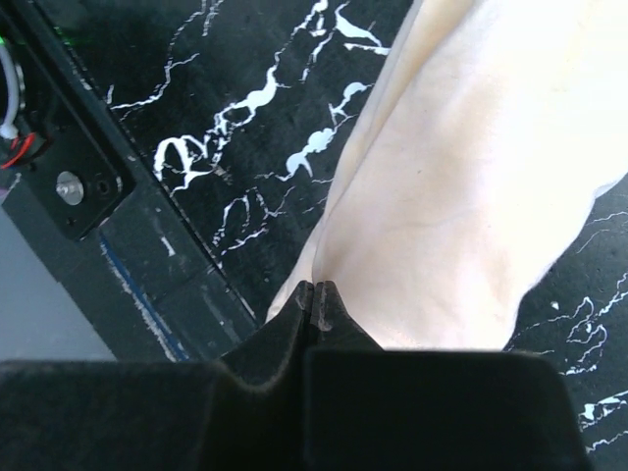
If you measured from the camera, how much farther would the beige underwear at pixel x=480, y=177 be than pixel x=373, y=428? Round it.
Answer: 11 centimetres.
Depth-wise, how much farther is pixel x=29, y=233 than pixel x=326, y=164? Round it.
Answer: 11 centimetres.
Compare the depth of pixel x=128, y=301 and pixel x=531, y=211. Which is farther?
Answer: Pixel x=128, y=301.
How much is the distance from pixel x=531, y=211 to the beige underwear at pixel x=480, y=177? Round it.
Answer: 2 centimetres.
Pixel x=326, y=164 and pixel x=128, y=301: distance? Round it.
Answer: 17 centimetres.
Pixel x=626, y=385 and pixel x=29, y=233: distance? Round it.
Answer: 35 centimetres.
